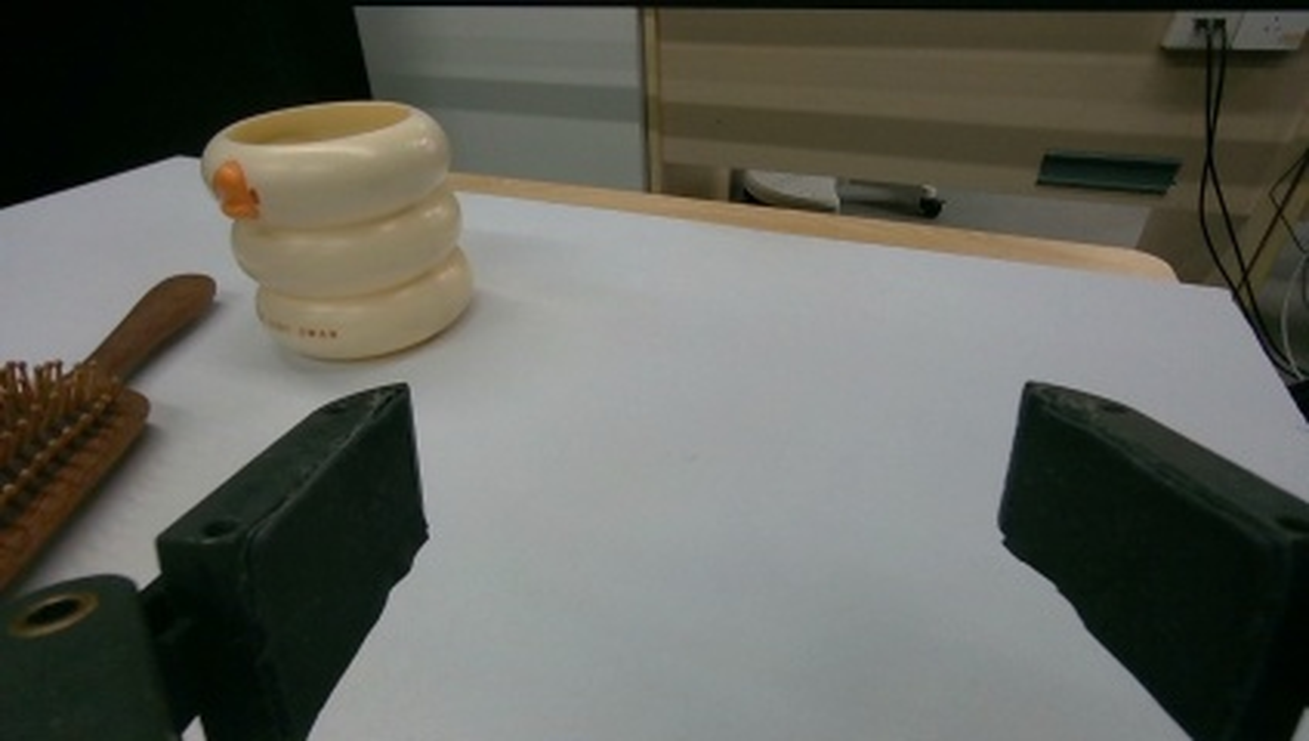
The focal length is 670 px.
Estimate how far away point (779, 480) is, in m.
0.238
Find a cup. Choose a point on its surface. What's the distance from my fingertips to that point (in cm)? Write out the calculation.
Where the fingertips would meet: at (706, 409), depth ~ 11.2 cm
Cup: at (338, 226), depth ~ 27.9 cm
Forward = object depth - fingertip depth = 27.9 - 11.2 = 16.7 cm
Right of the fingertips ~ -14.0 cm
Down from the fingertips ~ -6.6 cm
Straight-line distance = sqrt(forward**2 + right**2 + down**2) = sqrt(16.7**2 + (-14.0)**2 + (-6.6)**2) = 22.8 cm
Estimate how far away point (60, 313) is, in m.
0.366
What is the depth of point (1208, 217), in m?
1.177
